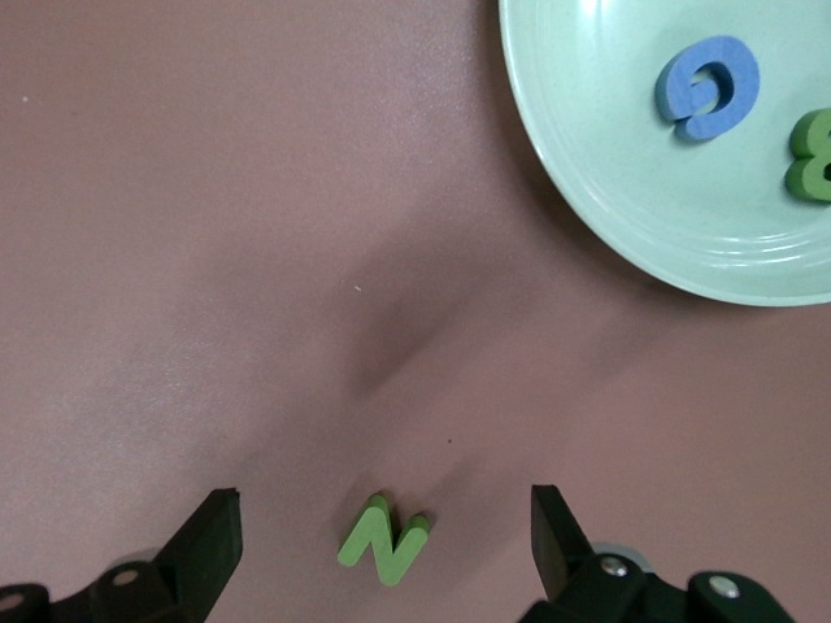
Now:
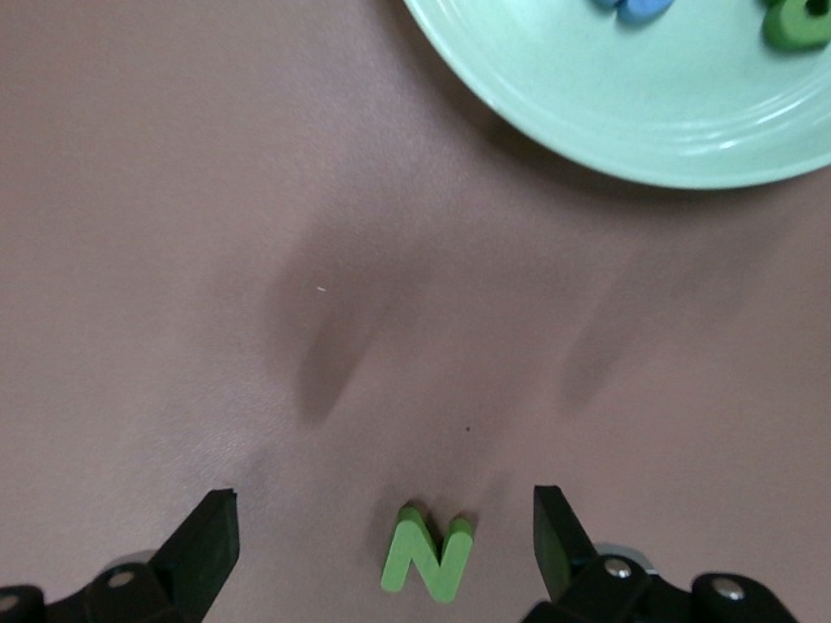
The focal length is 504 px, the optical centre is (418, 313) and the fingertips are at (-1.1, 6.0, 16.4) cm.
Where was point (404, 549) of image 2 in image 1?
[366, 531]
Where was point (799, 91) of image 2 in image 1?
[801, 234]
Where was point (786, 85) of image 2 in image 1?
[792, 226]
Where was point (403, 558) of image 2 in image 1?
[363, 539]
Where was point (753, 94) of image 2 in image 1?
[765, 226]
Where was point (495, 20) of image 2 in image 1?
[574, 104]
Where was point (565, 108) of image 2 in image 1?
[611, 196]
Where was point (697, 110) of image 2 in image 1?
[717, 227]
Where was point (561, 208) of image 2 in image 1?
[582, 275]
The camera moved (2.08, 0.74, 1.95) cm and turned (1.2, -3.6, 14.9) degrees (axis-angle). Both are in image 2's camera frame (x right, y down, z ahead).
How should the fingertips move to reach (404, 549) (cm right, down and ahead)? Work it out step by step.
Match in image 1: (366, 531)
Lens distortion: small
With the camera's turn undone = (366, 531) rotated by (-1.2, 3.6, -14.9) degrees = (457, 545)
Parallax in x = 457 - 404 = 53 px
Pixels from centre = 457 - 418 = 39 px
Depth = (focal length · move right - pixels from centre · move ahead) / parallax = (504 · 2.08 - 39 · 1.95) / 53 = (1048.32 - 76.05) / 53 = 972.27 / 53 = 18.3 cm
Right of the camera = (x - centre x) · depth / focal length = (404 - 418) · 18.3 / 504 = -0.5 cm
Down from the camera = (y - centre y) · depth / focal length = (549 - 313) · 18.3 / 504 = 8.6 cm
From the fingertips = (right, down, depth) - fingertips = (-0.5, 8.6, 18.3) - (-1.1, 6.0, 16.4) = (0.6, 2.6, 1.9) cm
Between the fingers? no
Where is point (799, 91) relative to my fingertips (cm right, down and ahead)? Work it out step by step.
Match in image 1: (801, 234)
Lens distortion: small
With the camera's turn undone = (801, 234) rotated by (-1.2, 3.6, -14.9) degrees = (817, 137)
Parallax in y = 137 - 91 = 46 px
Pixels from centre = 137 - 313 = -176 px
Depth = (focal length · move down - pixels from centre · move ahead) / parallax = (504 · 0.74 - (-176) · 1.95) / 46 = (372.96 - (-343.2)) / 46 = 716.16 / 46 = 15.6 cm
Right of the camera ≈ 11.9 cm
Down from the camera ≈ -7.0 cm
From the fingertips = (right, down, depth) - fingertips = (11.9, -7.0, 15.6) - (-1.1, 6.0, 16.4) = (13.0, -13.0, -0.8) cm
Between the fingers? no
